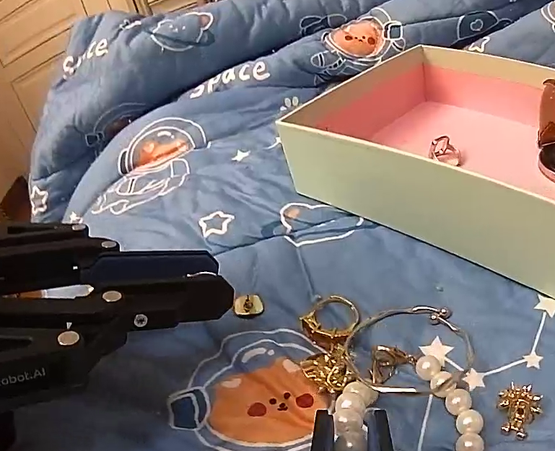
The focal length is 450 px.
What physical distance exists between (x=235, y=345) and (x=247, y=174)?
134 mm

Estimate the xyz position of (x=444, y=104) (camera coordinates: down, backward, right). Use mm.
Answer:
(-98, -321, 126)

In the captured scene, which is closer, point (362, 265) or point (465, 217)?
point (465, 217)

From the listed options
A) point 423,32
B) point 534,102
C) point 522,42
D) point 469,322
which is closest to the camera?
point 469,322

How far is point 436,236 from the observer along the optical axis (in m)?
0.20

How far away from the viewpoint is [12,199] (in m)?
2.14

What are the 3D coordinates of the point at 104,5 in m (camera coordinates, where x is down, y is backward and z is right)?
(-1.073, -1.827, -0.848)

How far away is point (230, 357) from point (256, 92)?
0.25 metres

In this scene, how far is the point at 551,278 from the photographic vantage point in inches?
6.15

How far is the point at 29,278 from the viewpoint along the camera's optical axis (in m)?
0.17

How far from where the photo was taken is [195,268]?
0.627 feet

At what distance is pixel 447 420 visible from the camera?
136mm

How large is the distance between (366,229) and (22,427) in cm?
20.5

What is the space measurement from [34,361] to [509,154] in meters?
0.27

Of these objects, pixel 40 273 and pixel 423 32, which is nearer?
pixel 40 273

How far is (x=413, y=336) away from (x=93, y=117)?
348mm

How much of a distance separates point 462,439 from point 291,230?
0.481ft

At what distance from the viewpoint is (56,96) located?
406 millimetres

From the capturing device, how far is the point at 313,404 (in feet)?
0.51

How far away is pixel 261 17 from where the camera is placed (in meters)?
0.38

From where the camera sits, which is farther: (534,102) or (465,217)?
(534,102)

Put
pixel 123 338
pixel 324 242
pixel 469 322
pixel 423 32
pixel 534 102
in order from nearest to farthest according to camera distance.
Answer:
1. pixel 123 338
2. pixel 469 322
3. pixel 324 242
4. pixel 534 102
5. pixel 423 32

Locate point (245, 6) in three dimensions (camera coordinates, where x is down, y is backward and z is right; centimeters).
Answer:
(-20.3, -37.6, -3.5)
